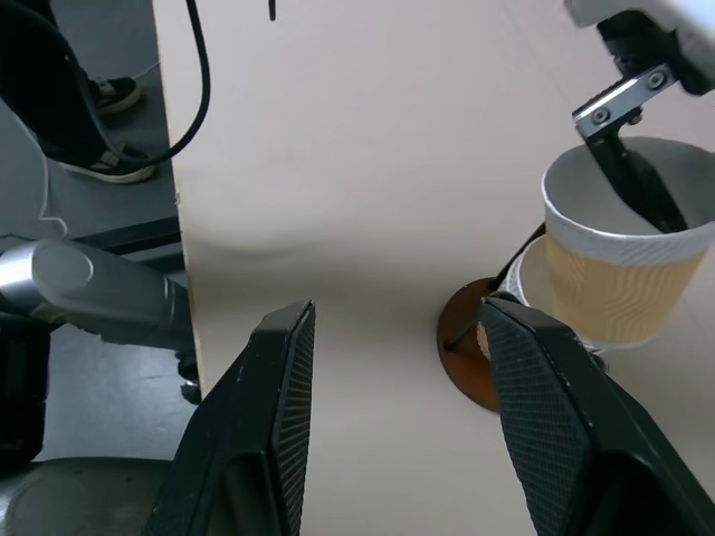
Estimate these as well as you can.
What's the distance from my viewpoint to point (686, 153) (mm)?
around 199 millimetres
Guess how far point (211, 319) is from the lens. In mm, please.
around 344 millimetres
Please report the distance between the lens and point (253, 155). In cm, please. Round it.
around 41 centimetres
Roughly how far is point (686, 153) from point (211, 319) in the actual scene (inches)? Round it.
around 12 inches
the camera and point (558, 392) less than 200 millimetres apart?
yes
